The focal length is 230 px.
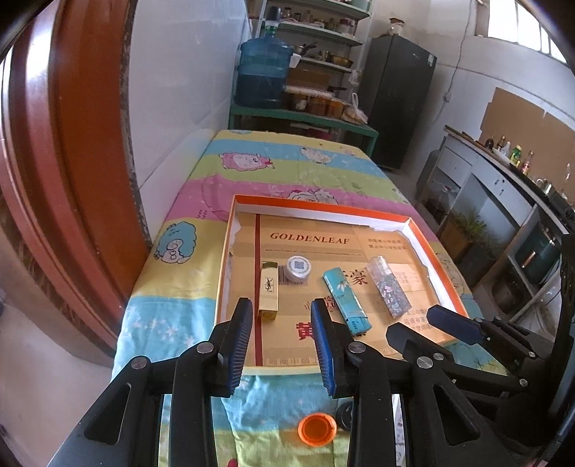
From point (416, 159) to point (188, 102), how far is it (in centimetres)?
246.1

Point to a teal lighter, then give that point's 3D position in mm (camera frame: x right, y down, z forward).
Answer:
(346, 303), at (62, 72, 223)

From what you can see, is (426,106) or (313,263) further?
(426,106)

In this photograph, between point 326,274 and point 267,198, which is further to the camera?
point 267,198

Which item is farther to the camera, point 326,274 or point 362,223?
point 362,223

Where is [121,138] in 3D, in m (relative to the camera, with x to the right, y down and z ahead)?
(-0.153, -0.092, 0.155)

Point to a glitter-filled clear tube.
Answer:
(389, 287)

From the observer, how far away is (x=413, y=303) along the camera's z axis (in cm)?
25.1

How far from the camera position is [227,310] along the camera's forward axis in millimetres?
205

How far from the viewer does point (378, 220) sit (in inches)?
13.93

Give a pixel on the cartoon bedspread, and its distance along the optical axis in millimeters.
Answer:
[272, 175], 444 millimeters

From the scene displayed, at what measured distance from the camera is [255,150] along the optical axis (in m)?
0.546

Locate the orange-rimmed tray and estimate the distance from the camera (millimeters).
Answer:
(324,207), 331 millimeters

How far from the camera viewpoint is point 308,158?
562mm

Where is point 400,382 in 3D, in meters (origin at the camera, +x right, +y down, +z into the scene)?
(0.041, 0.052, 0.060)

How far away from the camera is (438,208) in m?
1.396

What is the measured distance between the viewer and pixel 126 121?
0.153 m

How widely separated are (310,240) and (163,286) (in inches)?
7.75

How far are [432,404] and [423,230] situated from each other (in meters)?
0.440

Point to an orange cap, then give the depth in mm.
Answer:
(317, 429), 129 mm

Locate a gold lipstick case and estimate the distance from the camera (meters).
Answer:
[268, 291], 0.212 meters

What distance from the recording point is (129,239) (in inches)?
7.90
